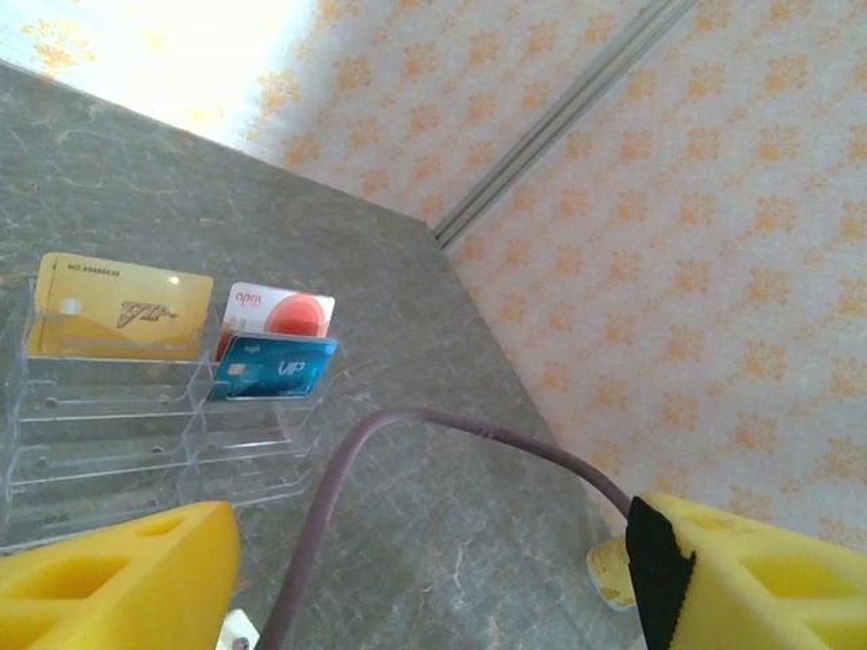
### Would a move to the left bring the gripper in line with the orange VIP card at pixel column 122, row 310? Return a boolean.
true

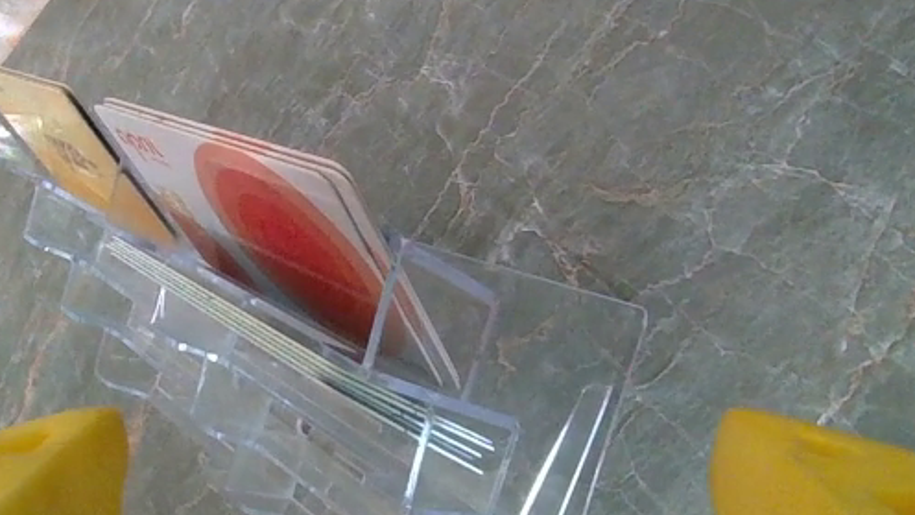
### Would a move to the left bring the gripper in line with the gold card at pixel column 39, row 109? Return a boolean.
true

